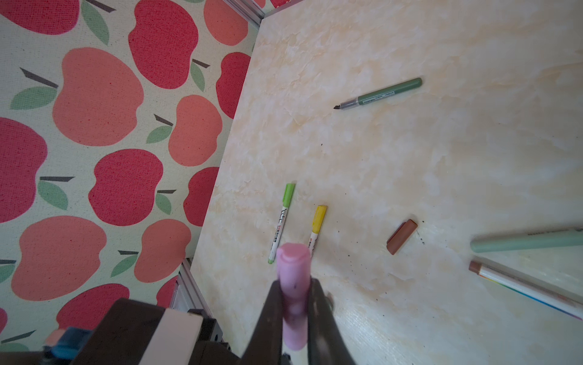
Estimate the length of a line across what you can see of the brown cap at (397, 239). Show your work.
Real size ≈ 4.2 cm
Opposite edges: (388, 250), (413, 221)
Size in the image = √((413 − 388)² + (250 − 221)²) = 38 px
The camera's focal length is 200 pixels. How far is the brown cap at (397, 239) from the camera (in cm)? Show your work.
Distance = focal length × real size / size in the image = 200 × 4.2 / 38 = 22.1 cm
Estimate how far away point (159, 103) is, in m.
0.507
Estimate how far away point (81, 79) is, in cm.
41.1
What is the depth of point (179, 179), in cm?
57.8
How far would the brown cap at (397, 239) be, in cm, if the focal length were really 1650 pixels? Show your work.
Distance = focal length × real size / size in the image = 1650 × 4.2 / 38 = 182.4 cm
